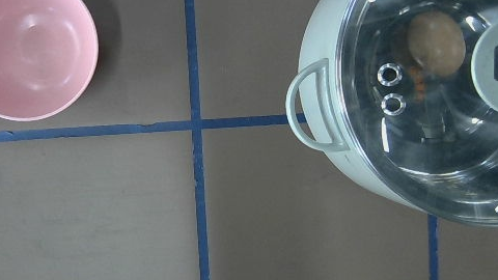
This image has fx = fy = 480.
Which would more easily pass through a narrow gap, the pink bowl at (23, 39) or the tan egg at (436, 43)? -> The tan egg
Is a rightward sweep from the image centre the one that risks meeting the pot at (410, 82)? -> Yes
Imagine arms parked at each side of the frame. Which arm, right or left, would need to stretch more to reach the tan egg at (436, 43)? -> Left
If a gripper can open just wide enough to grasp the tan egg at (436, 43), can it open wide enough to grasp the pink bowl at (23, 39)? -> No
